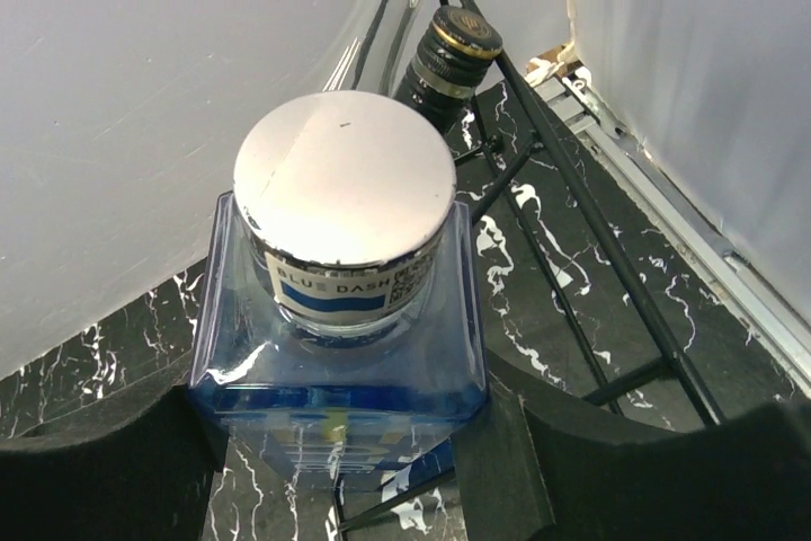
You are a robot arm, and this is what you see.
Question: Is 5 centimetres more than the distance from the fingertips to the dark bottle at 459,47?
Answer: No

